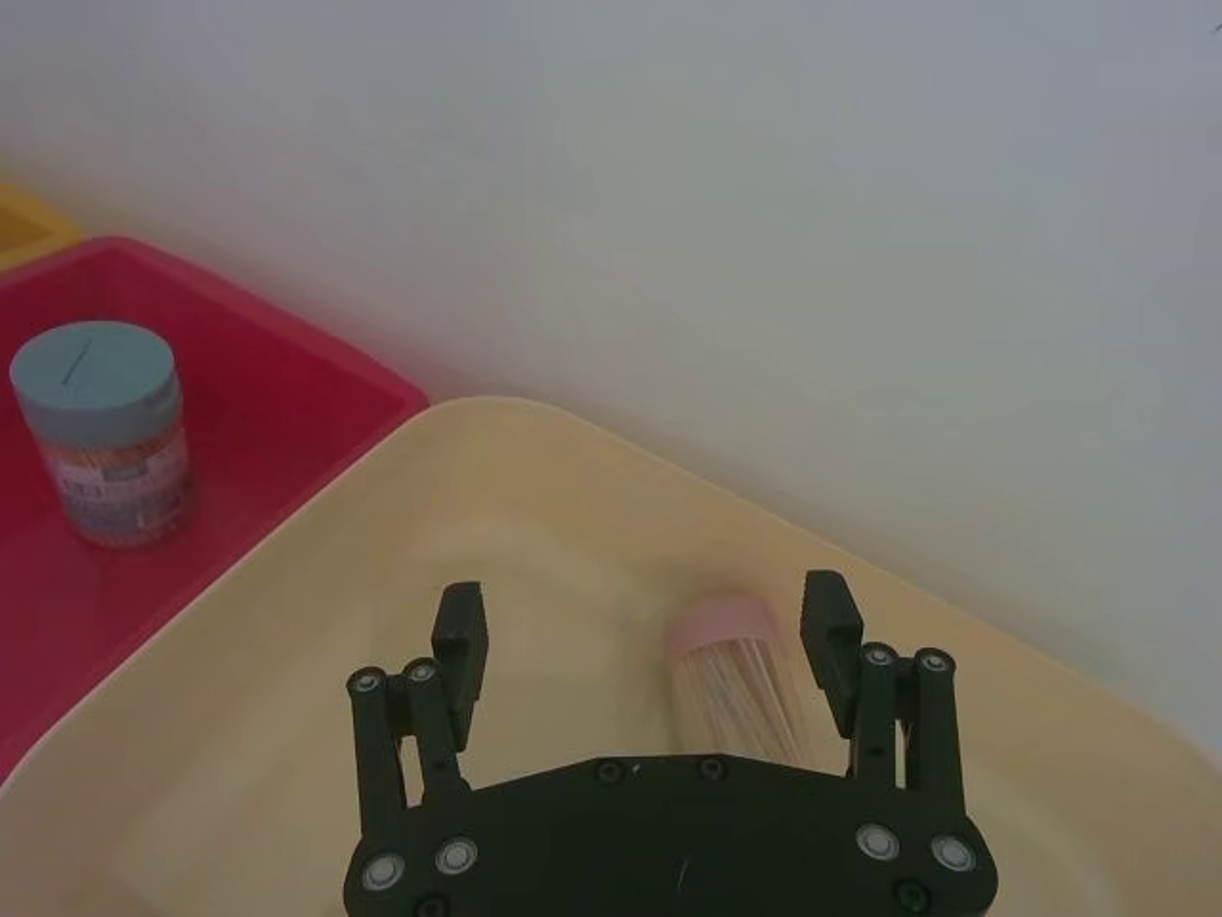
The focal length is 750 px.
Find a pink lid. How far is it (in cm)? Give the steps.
Position in the image: (718, 619)
Edge pixels: (667, 636), (768, 613)
Span in the image = √((768 - 667)² + (636 - 613)²) = 104 px
True span ≈ 4.5 cm
Distance from the camera = focal length × true span / span in the image = 750 × 4.5 / 104 = 32.5 cm
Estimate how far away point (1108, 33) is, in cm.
19.5
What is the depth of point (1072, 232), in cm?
22.1
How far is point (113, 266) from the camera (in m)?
0.326
